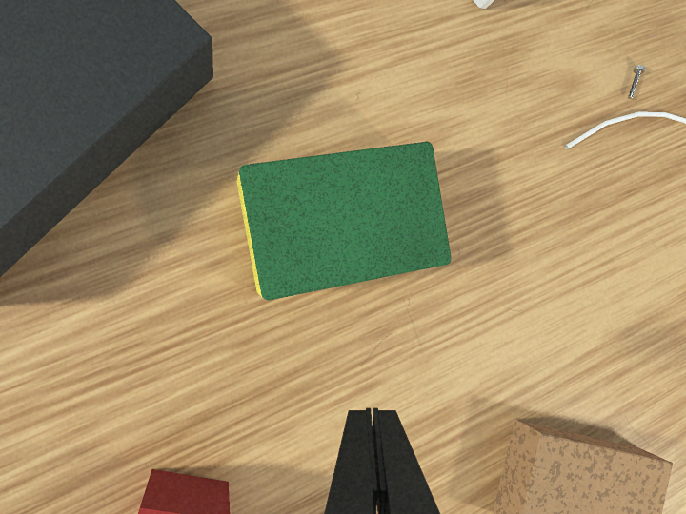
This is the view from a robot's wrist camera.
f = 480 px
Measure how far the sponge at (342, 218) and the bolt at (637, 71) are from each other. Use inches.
Approx. 10.1 inches
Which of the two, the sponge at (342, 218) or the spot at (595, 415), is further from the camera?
The spot at (595, 415)
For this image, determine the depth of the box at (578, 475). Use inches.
Approx. 11.8 inches
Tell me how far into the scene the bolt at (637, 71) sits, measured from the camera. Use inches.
Approx. 13.5 inches
